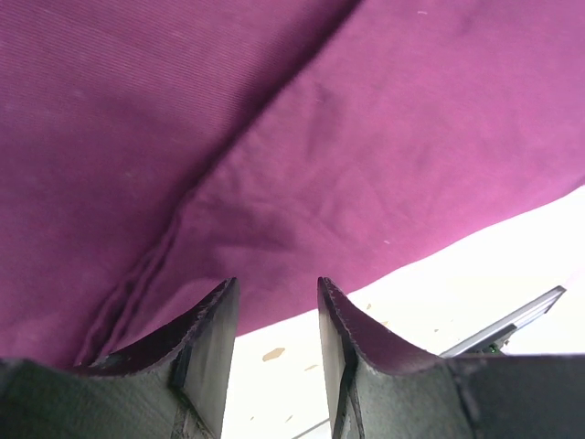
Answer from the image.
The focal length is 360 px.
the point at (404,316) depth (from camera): 0.330 m
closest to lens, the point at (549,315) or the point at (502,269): the point at (502,269)
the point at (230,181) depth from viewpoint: 0.134 m
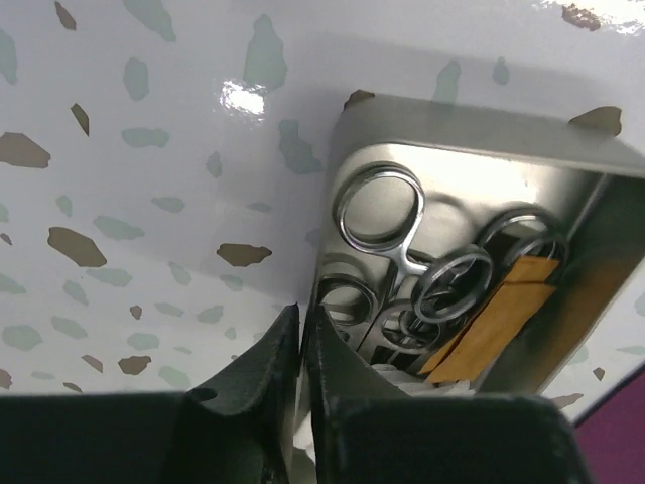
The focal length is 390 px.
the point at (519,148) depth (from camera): 0.094 m
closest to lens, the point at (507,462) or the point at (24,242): the point at (507,462)
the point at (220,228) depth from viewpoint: 0.136 m
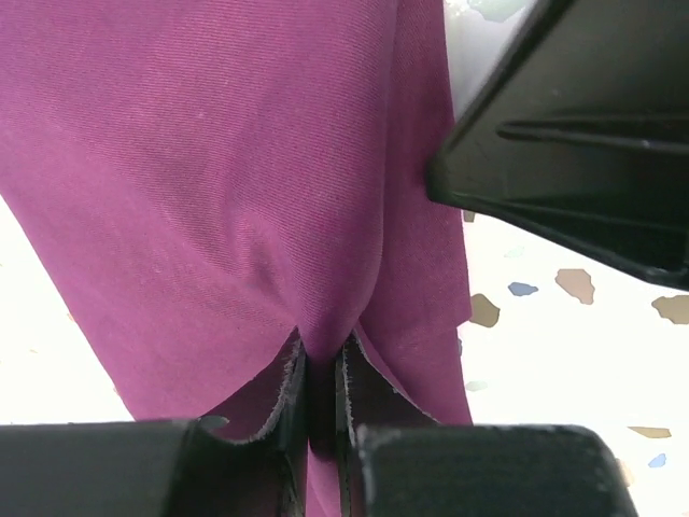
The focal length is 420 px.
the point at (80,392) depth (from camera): 0.297 m
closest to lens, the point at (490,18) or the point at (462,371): the point at (490,18)
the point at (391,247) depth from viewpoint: 0.159 m
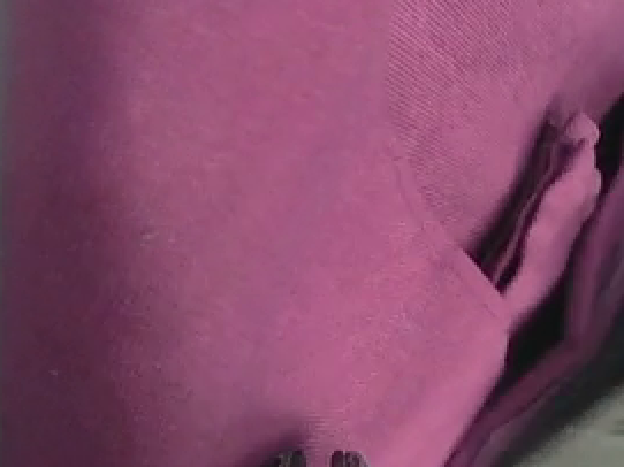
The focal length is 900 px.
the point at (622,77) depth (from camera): 0.234 m
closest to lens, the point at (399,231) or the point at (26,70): the point at (26,70)
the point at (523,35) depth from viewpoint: 0.172 m
